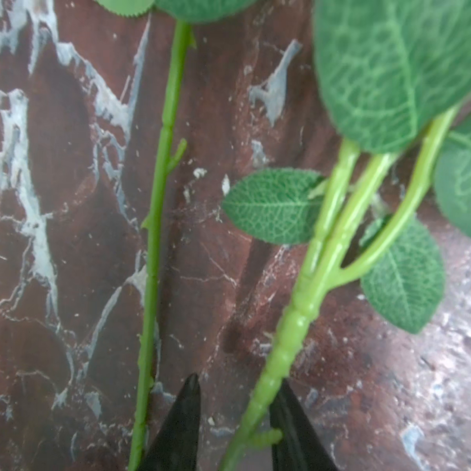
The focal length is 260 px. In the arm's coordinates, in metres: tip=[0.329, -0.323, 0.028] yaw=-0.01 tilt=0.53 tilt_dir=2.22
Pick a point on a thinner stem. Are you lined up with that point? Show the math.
Thinner stem: pixel (156, 228)
Spot straight below the gripper: (245, 364)
Gap right in the picture ≈ -0.039 m
Gap up in the picture ≈ 0.053 m
Picture right, in the arm's axes = (cos(yaw), sin(yaw)) = (cos(-0.01), sin(-0.01)) = (1.000, -0.010)
Picture up, in the arm's axes = (-sin(yaw), cos(yaw)) = (0.010, 1.000)
Move = gap right × picture right + gap up × picture up = -0.039 × (1.000, -0.010) + 0.053 × (0.010, 1.000) = (-0.038, 0.053) m
Target = tip + move = (0.329, -0.323) + (-0.038, 0.053) = (0.291, -0.270) m
Distance to move = √((-0.038)² + 0.053²) = 0.065 m
Lined up (within 0.02 m)? 0.065 ≥ 0.02, so no
